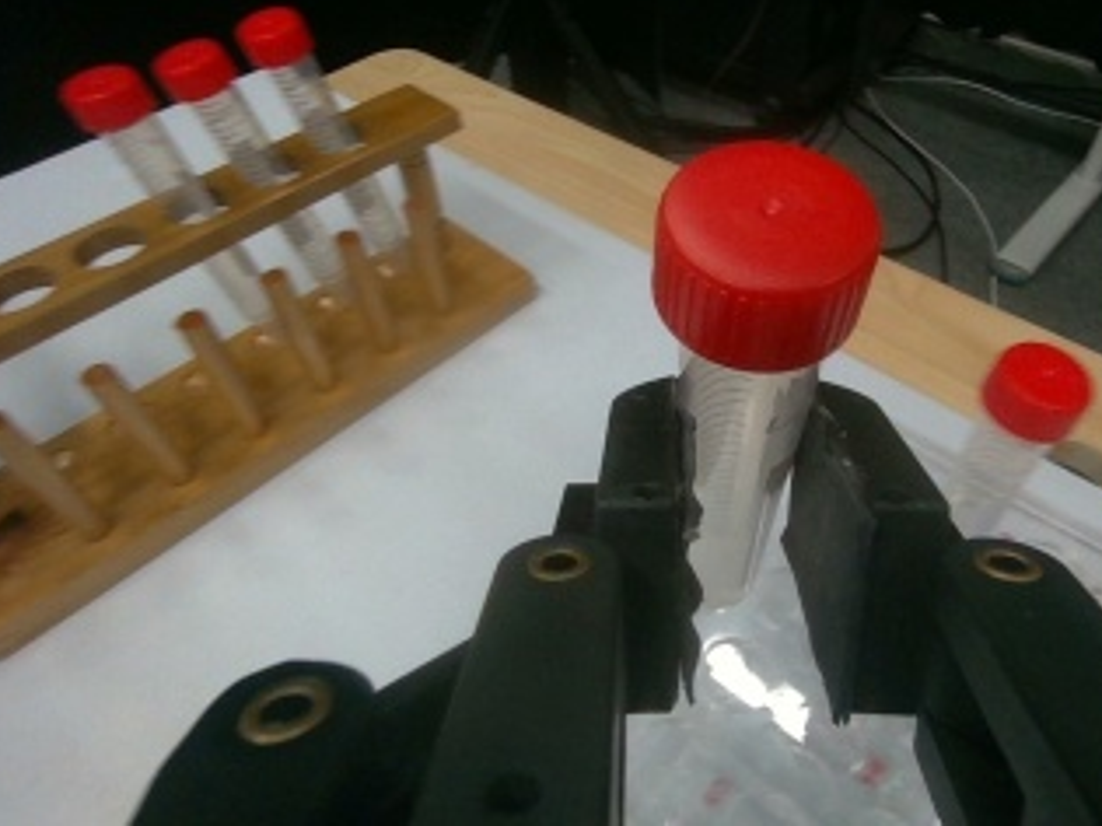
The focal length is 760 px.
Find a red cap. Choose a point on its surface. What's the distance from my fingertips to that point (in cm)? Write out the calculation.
Where the fingertips would meet: pixel (723, 449), depth ≈ 11.2 cm
Red cap: pixel (771, 225), depth ≈ 5.5 cm
Ahead = object depth - fingertip depth = 5.5 - 11.2 = -5.7 cm
Right of the fingertips ≈ -0.1 cm
Down from the fingertips ≈ -2.0 cm
Straight-line distance = √(ahead² + right² + down²) = √((-5.7)² + (-0.1)² + (-2.0)²) = 6.0 cm
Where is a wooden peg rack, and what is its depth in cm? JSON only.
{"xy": [96, 495], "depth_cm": 27.2}
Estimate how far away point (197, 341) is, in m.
0.250
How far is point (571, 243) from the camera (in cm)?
39.2
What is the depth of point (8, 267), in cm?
24.6
